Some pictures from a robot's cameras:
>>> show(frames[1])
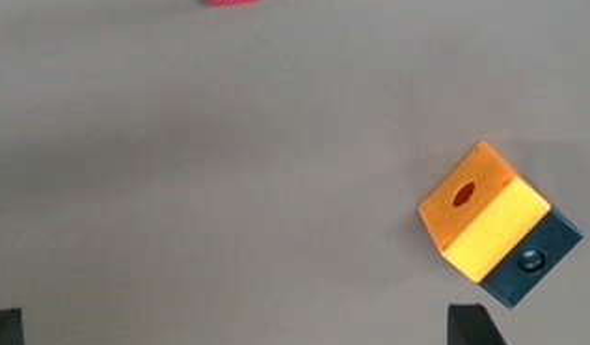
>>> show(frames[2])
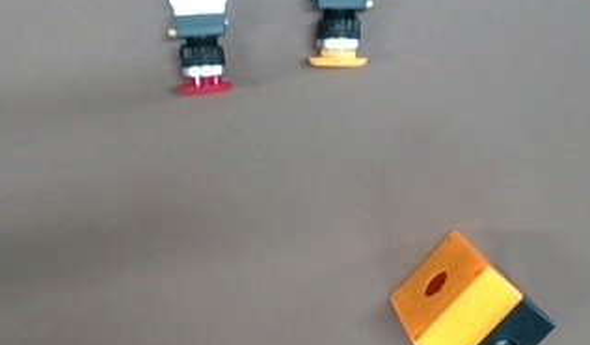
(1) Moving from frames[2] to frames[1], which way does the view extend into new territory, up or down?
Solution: down
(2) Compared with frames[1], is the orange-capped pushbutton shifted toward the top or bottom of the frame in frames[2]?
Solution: bottom
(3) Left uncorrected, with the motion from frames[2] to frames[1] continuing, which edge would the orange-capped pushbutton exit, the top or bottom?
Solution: top
